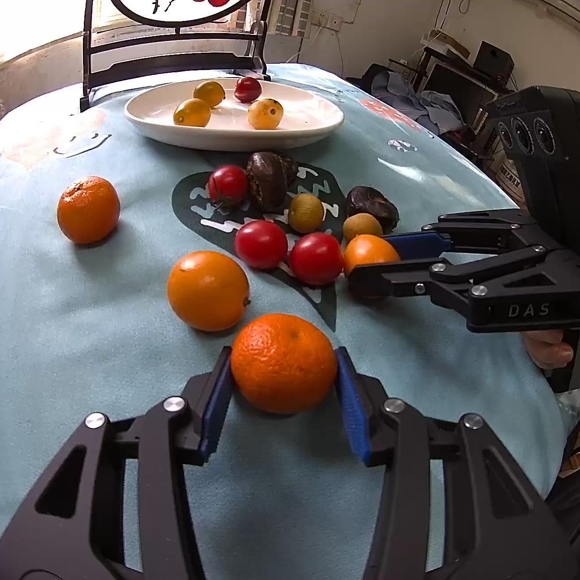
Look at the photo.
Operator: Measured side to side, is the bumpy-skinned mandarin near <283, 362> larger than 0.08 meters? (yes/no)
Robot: no
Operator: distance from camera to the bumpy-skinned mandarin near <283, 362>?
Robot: 9.5 centimeters
